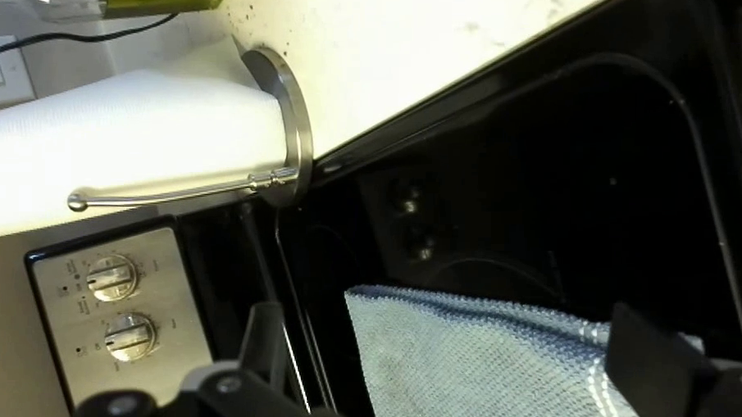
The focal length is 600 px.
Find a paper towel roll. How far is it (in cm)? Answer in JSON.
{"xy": [128, 143], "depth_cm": 54.8}
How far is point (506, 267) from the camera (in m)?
0.418
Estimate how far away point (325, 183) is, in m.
0.620
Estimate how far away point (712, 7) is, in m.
0.271
